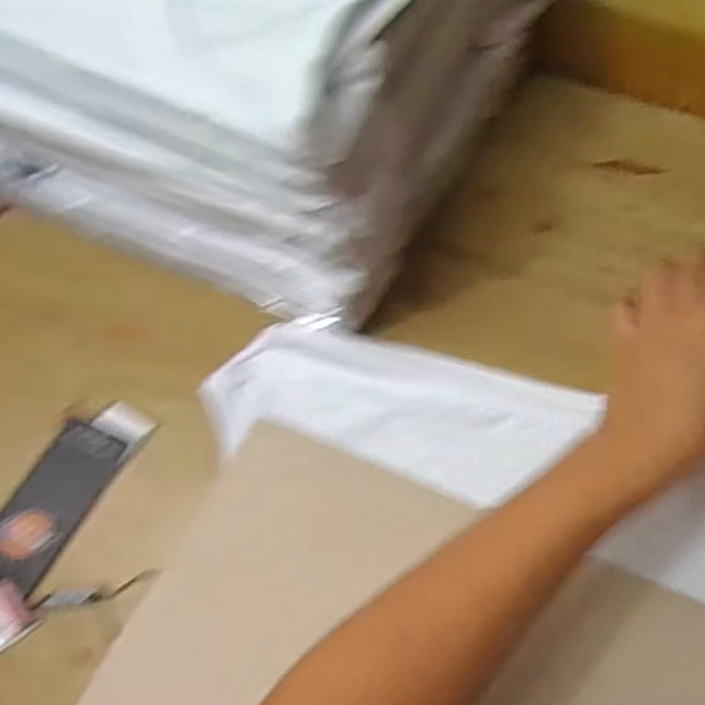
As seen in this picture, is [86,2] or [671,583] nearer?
[671,583]

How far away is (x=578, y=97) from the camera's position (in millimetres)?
509

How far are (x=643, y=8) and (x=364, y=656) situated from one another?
1.455 ft

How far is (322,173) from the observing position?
343mm

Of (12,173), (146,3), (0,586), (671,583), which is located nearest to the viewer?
(671,583)

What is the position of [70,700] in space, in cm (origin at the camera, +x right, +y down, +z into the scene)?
(-14.7, 19.1, 41.6)

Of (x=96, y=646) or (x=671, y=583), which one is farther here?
(x=96, y=646)

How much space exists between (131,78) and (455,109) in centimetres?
19.8

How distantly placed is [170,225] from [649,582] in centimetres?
35.6

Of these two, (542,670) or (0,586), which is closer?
(542,670)

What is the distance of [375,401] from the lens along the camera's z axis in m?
0.459

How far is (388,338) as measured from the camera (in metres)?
0.472

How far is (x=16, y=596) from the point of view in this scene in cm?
46.0

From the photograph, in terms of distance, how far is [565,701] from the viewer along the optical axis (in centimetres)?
35.2

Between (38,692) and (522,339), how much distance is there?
34.3cm

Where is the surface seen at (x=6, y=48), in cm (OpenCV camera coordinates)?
(-17.7, -16.1, 46.0)

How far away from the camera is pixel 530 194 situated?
0.498 m

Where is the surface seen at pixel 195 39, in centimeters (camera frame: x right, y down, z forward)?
(-6.9, -15.0, 39.4)

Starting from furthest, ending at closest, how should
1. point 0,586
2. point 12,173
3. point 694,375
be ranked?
1. point 12,173
2. point 0,586
3. point 694,375

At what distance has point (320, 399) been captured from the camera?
467 millimetres

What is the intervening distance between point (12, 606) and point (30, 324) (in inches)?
7.69

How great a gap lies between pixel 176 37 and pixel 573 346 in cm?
27.0

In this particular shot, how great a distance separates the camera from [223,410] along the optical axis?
472 millimetres
